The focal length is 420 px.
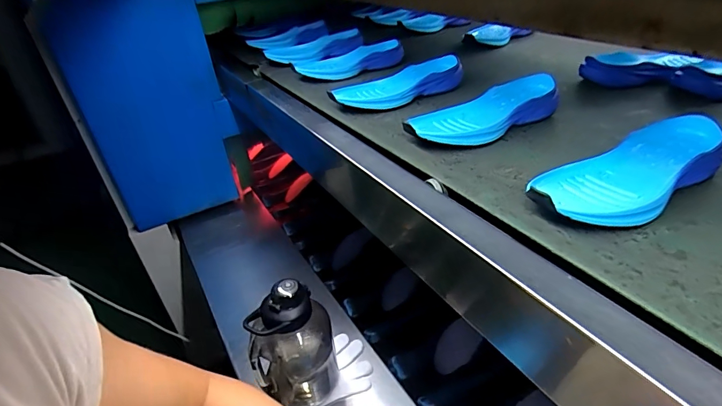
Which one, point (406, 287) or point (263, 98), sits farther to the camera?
point (406, 287)

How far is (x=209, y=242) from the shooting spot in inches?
39.49

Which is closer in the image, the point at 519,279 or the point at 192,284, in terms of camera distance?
the point at 519,279

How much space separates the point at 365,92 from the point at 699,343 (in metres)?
0.523

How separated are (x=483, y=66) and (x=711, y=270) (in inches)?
22.67

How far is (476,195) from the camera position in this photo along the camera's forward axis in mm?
450

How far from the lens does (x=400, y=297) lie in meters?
0.878

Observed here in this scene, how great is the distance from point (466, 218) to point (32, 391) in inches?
13.35

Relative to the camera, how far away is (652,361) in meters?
0.265

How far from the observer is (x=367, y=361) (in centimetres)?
72.9

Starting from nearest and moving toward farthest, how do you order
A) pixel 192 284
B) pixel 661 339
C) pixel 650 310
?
pixel 661 339 < pixel 650 310 < pixel 192 284

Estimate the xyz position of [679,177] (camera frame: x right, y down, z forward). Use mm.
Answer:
(308, -25, 400)

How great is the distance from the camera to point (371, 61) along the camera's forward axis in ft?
2.592

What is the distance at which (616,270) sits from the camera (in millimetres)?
343

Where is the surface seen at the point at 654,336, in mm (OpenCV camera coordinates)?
(200, 91, 281)

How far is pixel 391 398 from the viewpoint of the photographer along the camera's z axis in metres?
0.683

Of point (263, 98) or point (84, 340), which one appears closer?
point (84, 340)

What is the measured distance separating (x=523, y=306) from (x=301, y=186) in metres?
0.664

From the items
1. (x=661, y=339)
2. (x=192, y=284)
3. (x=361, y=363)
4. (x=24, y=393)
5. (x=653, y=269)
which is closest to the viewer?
(x=24, y=393)

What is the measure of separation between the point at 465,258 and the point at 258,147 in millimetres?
737

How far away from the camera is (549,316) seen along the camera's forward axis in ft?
2.217

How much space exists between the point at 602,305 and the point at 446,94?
0.458 m

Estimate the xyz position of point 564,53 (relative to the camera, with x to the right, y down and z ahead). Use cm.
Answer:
(40.7, -29.9, 83.1)
